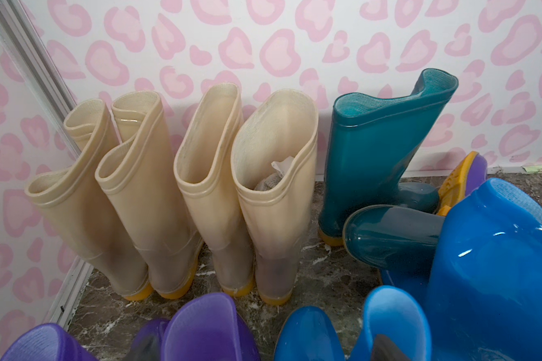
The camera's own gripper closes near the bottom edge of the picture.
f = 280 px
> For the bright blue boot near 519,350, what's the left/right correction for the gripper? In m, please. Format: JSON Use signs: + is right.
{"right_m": 0.214}
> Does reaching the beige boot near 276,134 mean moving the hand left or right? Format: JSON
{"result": "right"}
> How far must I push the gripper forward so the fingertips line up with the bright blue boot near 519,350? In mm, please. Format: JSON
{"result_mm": 86}
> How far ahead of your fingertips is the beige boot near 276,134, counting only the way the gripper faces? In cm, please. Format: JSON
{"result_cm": 28.4}
